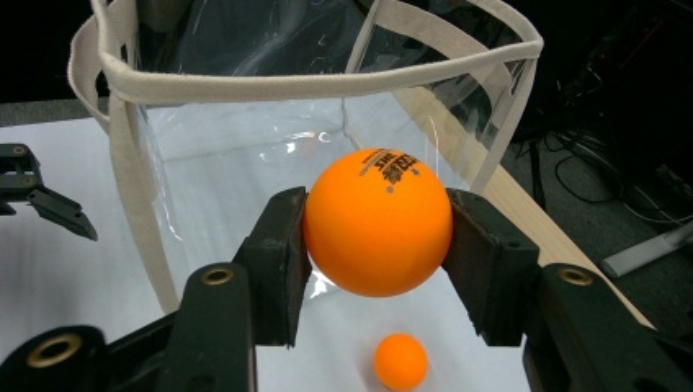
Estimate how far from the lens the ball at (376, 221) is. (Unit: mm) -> about 69 mm
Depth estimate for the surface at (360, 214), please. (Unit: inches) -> about 2.7 in
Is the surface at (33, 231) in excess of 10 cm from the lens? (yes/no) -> yes
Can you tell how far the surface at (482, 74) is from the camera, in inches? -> about 11.9 in
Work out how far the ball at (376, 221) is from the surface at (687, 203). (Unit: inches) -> about 78.4 in
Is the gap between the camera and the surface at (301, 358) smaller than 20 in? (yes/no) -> yes
